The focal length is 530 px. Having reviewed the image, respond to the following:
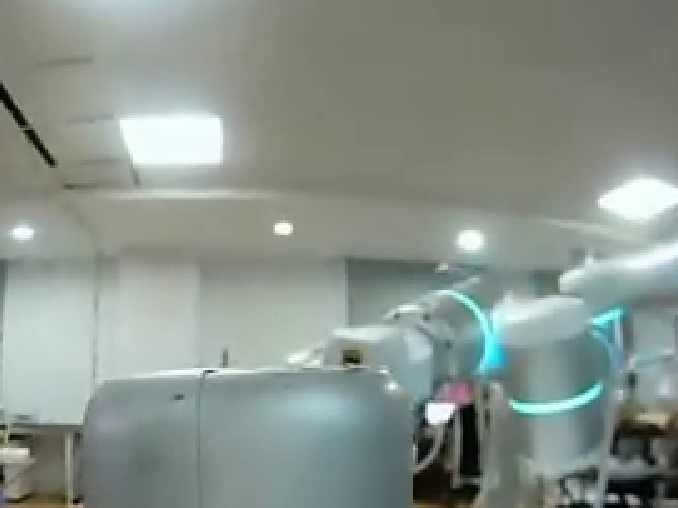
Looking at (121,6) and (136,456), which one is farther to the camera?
(121,6)

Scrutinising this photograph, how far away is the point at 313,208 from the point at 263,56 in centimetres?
190.0

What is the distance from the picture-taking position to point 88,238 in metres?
4.387

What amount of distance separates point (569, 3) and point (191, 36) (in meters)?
1.676

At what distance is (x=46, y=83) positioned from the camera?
7.685 ft

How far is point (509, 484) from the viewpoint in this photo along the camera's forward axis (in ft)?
6.880

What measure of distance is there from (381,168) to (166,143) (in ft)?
4.854

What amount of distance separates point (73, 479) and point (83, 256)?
7.057ft

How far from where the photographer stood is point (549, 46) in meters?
2.325

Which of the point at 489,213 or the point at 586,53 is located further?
the point at 489,213

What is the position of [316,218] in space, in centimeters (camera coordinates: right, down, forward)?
(-18.4, -29.6, 446.2)

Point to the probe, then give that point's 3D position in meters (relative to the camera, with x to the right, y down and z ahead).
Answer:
(248, 504), at (-0.011, 0.031, 0.060)

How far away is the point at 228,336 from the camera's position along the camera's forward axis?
4796mm

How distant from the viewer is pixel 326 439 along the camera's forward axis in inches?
2.58

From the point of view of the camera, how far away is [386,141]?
3368mm

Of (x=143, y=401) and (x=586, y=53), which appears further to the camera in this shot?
(x=586, y=53)

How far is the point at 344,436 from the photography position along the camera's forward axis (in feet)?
0.219

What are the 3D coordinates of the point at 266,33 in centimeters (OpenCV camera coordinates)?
(-29.5, -102.6, 228.0)
